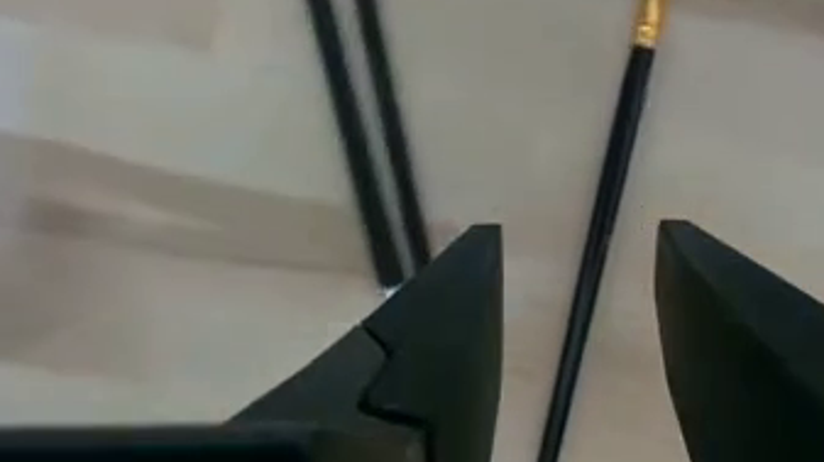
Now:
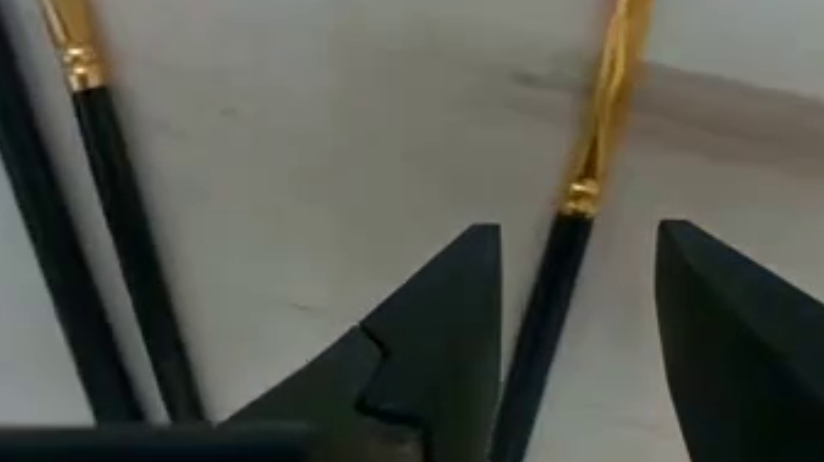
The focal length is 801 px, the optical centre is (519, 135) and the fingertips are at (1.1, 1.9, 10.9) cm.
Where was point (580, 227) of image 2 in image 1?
[646, 53]
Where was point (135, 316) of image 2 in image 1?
[381, 132]
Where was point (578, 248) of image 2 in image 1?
[645, 66]
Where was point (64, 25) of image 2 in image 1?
out of view
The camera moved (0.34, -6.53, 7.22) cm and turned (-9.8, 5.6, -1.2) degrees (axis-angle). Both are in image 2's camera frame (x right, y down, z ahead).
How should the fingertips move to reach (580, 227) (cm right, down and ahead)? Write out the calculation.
Same point in image 1: (646, 53)
Lens distortion: small
With the camera's turn undone = (646, 53) rotated by (9.8, -5.6, 1.2) degrees = (573, -86)
Disparity in y = -86 - 227 = -313 px
Pixels from centre = -86 - 135 = -221 px
Depth = (focal length * move down - pixels from centre * move ahead) / disparity = (801 * (-6.53) - (-221) * 7.22) / (-313) = (-5230.53 - (-1595.62)) / (-313) = -3634.91 / (-313) = 11.6 cm
Right of the camera = (x - centre x) * depth / focal length = (580 - 519) * 11.6 / 801 = 0.9 cm
Down from the camera = (y - centre y) * depth / focal length = (227 - 135) * 11.6 / 801 = 1.3 cm
Offset = (right, down, depth) - fingertips = (0.9, 1.3, 11.6) - (1.1, 1.9, 10.9) = (-0.2, -0.6, 0.7) cm
Is that point where the fingertips would close? maybe
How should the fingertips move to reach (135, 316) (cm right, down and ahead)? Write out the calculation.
Same point in image 1: (381, 132)
Lens distortion: small
With the camera's turn undone = (381, 132) rotated by (9.8, -5.6, 1.2) degrees = (297, -12)
Disparity in y = -12 - 316 = -328 px
Pixels from centre = -12 - 135 = -147 px
Depth = (focal length * move down - pixels from centre * move ahead) / disparity = (801 * (-6.53) - (-147) * 7.22) / (-328) = (-5230.53 - (-1061.34)) / (-328) = -4169.19 / (-328) = 12.7 cm
Right of the camera = (x - centre x) * depth / focal length = (135 - 519) * 12.7 / 801 = -6.1 cm
Down from the camera = (y - centre y) * depth / focal length = (316 - 135) * 12.7 / 801 = 2.9 cm
Offset = (right, down, depth) - fingertips = (-6.1, 2.9, 12.7) - (1.1, 1.9, 10.9) = (-7.2, 1.0, 1.8) cm
Is that point where the fingertips would close? no
